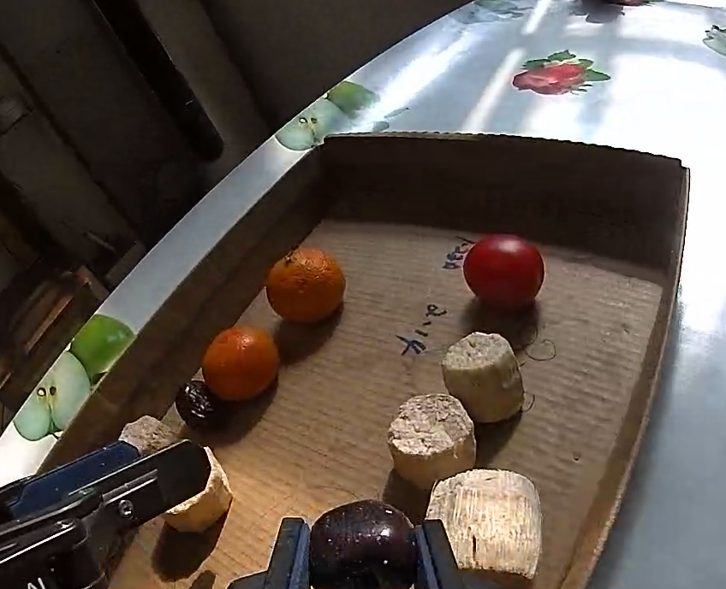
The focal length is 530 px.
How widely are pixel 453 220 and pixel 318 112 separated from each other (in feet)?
0.56

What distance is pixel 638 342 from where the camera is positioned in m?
0.18

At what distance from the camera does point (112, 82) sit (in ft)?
5.44

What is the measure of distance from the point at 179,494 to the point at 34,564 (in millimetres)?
66

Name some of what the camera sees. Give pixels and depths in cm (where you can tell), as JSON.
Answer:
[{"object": "dark plum", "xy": [363, 550], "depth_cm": 10.2}, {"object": "shallow cardboard box", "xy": [662, 319]}]

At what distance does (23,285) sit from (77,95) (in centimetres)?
71.8

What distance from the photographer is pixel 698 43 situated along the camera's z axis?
0.35m

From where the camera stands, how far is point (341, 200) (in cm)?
31.3

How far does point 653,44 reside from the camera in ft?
1.18

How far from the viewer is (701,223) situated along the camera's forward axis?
0.685 feet

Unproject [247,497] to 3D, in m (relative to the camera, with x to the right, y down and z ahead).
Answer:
(-0.044, 0.076, 0.186)

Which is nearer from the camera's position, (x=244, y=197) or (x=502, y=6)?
(x=244, y=197)

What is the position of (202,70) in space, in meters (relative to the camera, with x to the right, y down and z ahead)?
(-0.554, -0.822, 1.700)

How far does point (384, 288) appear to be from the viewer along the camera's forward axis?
0.796ft

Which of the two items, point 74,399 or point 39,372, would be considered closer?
point 74,399

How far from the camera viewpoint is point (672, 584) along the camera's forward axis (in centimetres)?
11.6

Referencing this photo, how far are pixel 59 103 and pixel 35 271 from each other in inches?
24.66

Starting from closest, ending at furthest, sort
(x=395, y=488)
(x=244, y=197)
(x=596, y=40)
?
(x=395, y=488) → (x=244, y=197) → (x=596, y=40)
